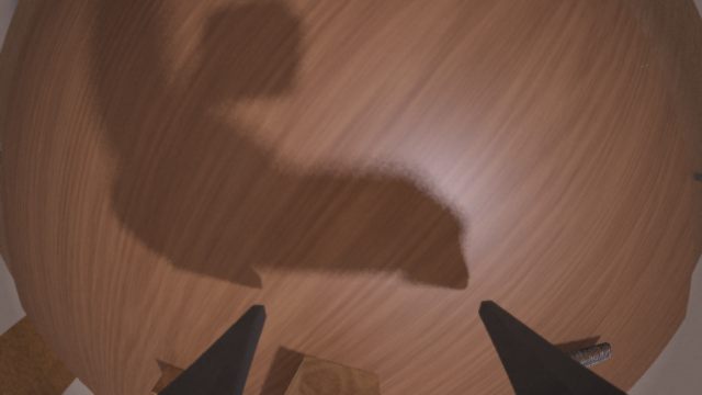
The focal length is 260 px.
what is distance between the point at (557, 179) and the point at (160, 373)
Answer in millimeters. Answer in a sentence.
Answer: The straight-line distance between the point at (557, 179) and the point at (160, 373) is 287 mm.
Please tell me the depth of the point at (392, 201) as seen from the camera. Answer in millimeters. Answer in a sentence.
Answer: As far as I can tell, the point at (392, 201) is 96 mm from the camera.
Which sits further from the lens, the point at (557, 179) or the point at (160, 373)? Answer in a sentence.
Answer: Looking at the point at (160, 373) and the point at (557, 179), the one further back is the point at (160, 373).
